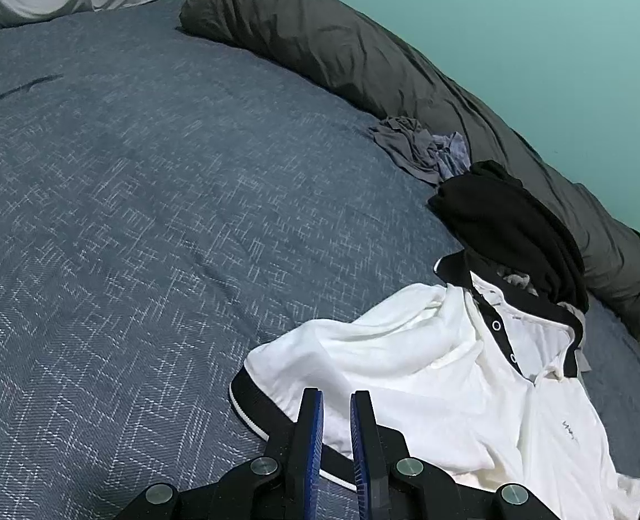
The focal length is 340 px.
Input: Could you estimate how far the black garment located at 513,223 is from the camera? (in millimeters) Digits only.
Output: 453
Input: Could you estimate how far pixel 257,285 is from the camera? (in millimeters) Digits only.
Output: 233
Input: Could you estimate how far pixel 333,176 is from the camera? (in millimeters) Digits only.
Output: 414
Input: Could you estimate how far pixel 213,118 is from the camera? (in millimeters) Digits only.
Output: 383
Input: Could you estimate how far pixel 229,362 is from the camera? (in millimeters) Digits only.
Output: 180
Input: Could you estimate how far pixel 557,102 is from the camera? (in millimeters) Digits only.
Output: 829
